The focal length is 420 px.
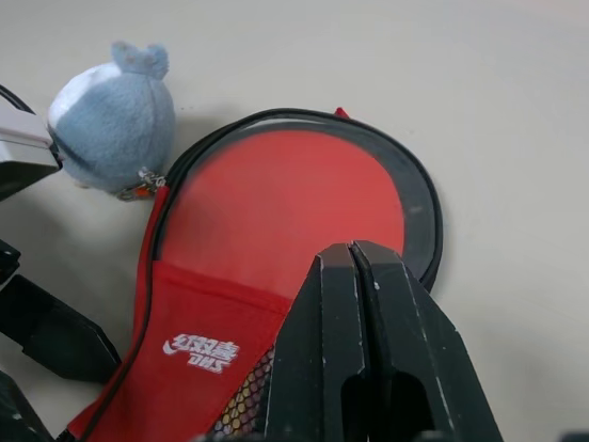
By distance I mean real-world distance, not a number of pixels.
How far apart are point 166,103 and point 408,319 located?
233 mm

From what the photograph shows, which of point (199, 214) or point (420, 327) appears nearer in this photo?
point (420, 327)

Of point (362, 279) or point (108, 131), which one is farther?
point (108, 131)

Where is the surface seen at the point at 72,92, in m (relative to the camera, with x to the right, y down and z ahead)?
(-0.127, -0.073, 0.238)

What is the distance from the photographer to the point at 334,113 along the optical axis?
298 mm

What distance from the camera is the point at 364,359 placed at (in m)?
0.06

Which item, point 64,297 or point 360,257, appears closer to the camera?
point 360,257

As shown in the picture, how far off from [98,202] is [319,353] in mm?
246

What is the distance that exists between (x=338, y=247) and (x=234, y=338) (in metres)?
0.13

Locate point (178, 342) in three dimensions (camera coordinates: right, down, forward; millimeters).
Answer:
(-56, 58, 205)

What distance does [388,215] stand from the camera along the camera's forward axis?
24.4cm

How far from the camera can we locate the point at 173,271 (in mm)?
230

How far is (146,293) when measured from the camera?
0.22 m

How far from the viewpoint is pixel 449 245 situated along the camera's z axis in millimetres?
232

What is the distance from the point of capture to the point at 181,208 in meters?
0.26

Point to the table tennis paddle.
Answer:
(284,203)

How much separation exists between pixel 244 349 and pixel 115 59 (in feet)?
0.59

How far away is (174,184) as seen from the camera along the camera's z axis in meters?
0.26
